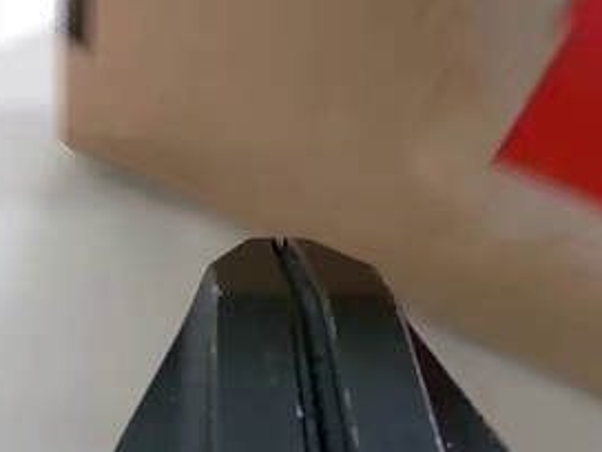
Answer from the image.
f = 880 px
[request] Looking at this photo, is the spot at column 512, row 280 or the spot at column 317, row 446 farther from where the picture was taken?
[reply] The spot at column 512, row 280.
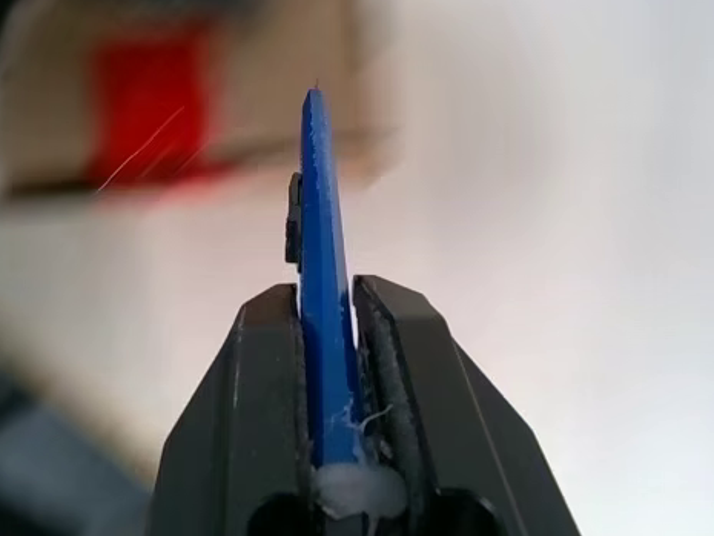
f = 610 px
[request] Looking at this photo, is the spot at column 390, row 364 or the spot at column 347, row 31 farther from where the picture was taken?
[reply] The spot at column 347, row 31.
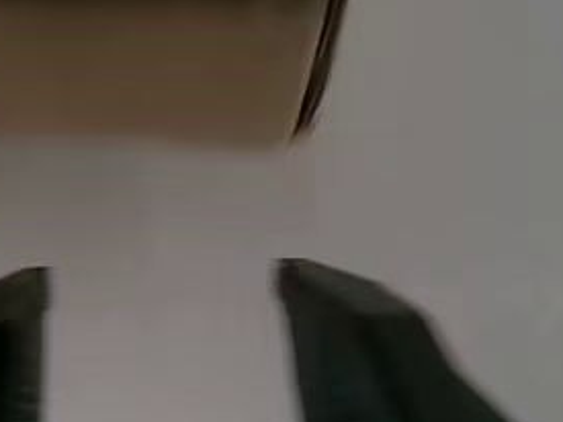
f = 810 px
[request] Looking at this photo, is the spot at column 283, row 291 or the spot at column 432, row 339 farther from where the picture was taken?
[reply] The spot at column 283, row 291.
